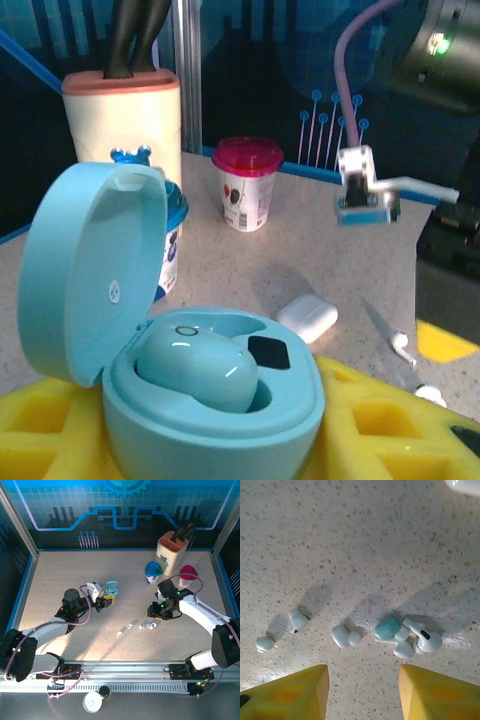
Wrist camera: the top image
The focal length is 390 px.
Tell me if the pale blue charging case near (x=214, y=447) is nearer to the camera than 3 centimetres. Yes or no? No.
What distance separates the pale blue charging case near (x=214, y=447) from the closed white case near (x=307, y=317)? 339 millimetres.
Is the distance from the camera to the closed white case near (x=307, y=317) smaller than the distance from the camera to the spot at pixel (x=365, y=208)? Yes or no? No.
